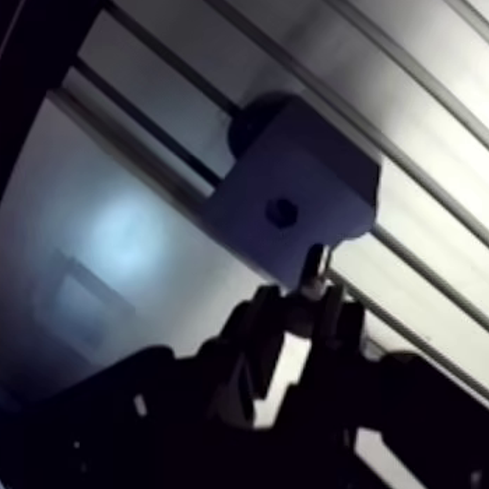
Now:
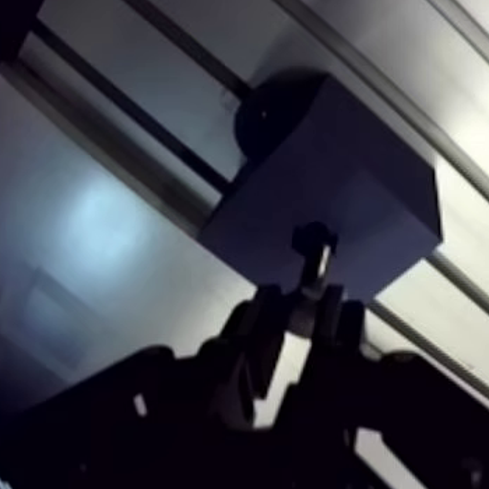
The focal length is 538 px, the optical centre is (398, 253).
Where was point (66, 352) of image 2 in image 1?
[91, 333]
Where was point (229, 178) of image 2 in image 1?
[222, 176]
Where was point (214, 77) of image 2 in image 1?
[213, 101]
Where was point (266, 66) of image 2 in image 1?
[250, 91]
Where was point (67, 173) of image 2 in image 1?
[100, 178]
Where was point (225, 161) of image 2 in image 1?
[221, 164]
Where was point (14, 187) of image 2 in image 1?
[55, 189]
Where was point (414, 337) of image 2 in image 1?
[381, 314]
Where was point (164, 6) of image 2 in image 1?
[175, 47]
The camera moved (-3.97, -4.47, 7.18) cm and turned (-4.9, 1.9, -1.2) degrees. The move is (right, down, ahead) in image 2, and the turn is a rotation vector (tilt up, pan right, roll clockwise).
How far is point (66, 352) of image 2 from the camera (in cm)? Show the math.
Same point in image 1: (91, 333)
Lens distortion: too large to triangulate
Depth ≈ 34.1 cm
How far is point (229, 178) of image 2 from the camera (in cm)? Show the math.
Same point in image 1: (222, 176)
Lens distortion: too large to triangulate
Depth ≈ 27.8 cm
